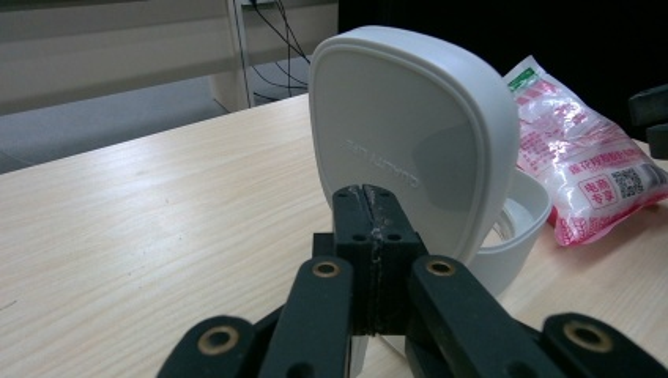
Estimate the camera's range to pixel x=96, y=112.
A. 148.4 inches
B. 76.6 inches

B.

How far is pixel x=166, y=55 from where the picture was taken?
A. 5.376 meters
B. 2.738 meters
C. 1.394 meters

C.

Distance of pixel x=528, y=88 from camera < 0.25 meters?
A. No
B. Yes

A.

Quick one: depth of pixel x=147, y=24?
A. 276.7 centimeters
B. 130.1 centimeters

B.

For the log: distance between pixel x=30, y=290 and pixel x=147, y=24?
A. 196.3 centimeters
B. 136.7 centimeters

B.

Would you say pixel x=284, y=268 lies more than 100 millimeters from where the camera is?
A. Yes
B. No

A.

